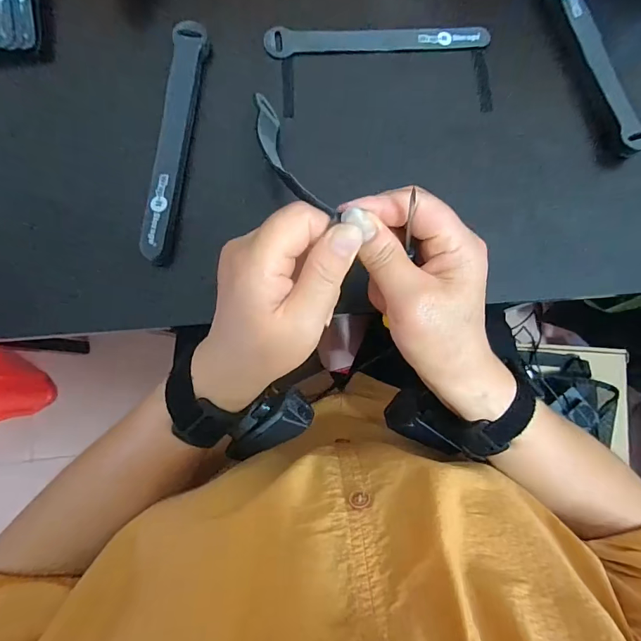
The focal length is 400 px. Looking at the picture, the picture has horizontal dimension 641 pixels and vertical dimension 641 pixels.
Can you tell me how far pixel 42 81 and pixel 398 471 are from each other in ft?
1.491

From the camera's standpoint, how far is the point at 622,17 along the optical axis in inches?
14.21

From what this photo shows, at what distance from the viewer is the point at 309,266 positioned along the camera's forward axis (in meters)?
0.223

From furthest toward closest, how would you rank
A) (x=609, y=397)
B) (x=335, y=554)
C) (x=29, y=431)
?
1. (x=29, y=431)
2. (x=609, y=397)
3. (x=335, y=554)

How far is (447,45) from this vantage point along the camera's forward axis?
359 mm

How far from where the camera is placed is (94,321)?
458mm

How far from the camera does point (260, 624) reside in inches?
7.28

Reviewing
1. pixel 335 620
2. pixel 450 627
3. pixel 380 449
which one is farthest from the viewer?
pixel 380 449

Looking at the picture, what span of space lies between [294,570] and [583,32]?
0.476m

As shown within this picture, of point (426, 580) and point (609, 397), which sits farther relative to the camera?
point (609, 397)

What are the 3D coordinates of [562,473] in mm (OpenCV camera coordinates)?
(177, 111, 276)

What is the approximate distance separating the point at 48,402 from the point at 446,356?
1.053 metres

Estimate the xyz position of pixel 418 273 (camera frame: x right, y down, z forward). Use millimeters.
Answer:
(56, -26, 223)

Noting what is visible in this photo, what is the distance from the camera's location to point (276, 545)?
216mm

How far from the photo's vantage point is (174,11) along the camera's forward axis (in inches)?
15.95

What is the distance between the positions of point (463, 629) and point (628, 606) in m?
0.118

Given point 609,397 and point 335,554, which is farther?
point 609,397

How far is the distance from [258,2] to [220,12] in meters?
0.041

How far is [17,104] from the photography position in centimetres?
38.8

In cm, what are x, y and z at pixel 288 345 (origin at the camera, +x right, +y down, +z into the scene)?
(-1.7, 1.4, 23.1)

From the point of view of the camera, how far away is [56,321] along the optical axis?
0.435 meters

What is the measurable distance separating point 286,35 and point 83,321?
34.6 centimetres
